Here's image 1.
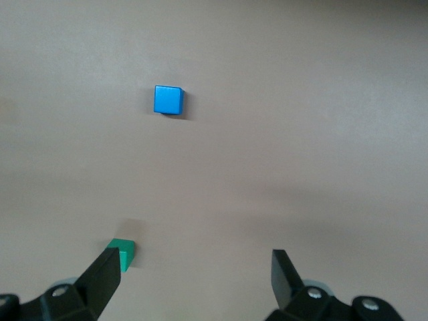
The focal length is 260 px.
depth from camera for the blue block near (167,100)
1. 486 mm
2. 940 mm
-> 1. 486 mm
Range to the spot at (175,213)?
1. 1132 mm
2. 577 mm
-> 2. 577 mm
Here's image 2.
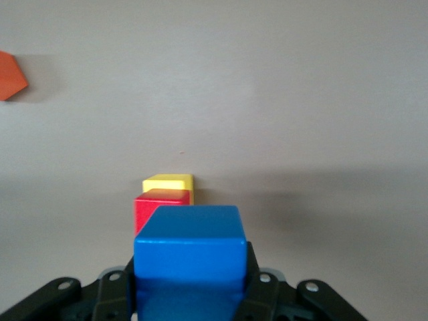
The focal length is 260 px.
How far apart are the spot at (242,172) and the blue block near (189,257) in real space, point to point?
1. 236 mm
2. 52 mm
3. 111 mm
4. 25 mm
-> 1. 236 mm
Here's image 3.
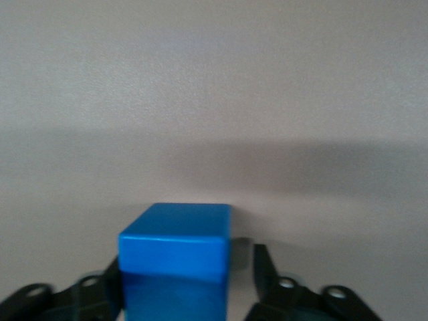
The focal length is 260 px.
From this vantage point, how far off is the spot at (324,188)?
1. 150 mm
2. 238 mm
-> 1. 150 mm
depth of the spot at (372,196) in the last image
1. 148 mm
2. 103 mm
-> 1. 148 mm
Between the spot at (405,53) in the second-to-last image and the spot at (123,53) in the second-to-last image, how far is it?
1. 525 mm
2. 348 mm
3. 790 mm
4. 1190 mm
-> 2. 348 mm
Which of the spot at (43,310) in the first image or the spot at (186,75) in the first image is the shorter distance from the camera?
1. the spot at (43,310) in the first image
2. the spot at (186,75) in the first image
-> 1. the spot at (43,310) in the first image
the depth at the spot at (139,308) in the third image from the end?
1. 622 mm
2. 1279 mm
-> 1. 622 mm
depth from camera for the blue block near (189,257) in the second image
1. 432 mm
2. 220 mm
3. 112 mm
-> 3. 112 mm
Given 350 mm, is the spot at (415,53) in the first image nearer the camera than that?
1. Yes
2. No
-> 2. No
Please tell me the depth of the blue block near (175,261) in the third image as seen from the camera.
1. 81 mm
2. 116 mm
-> 2. 116 mm
